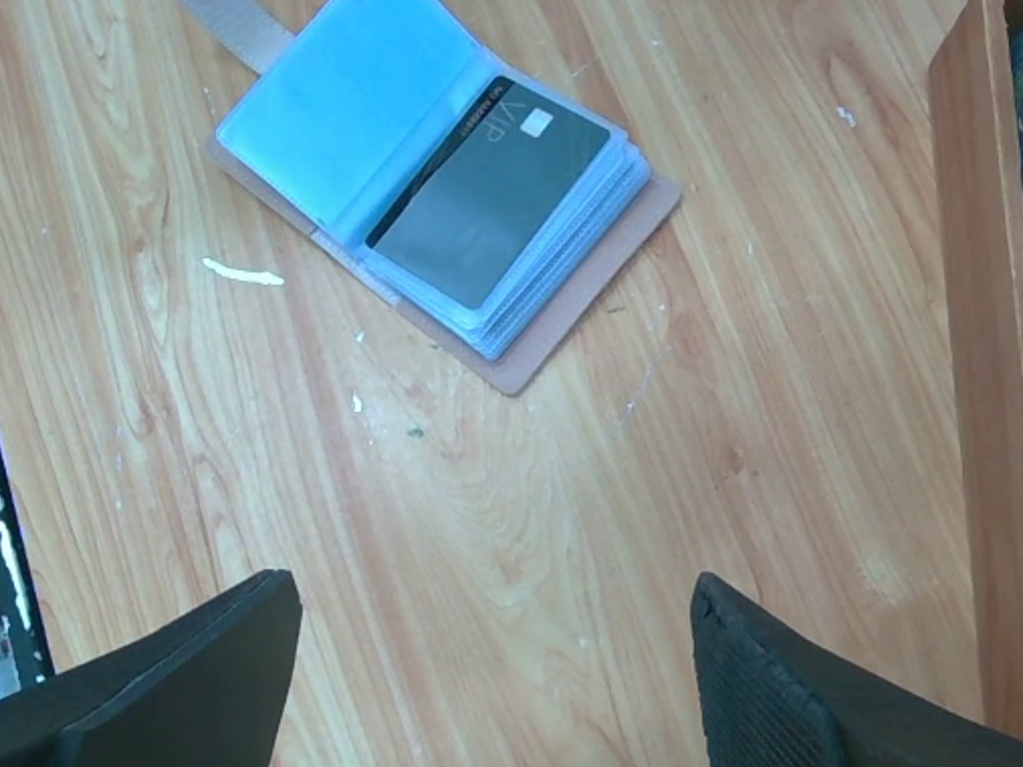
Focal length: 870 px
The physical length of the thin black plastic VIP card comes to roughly 0.084 meters.
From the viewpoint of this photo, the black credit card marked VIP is 0.329 meters away.
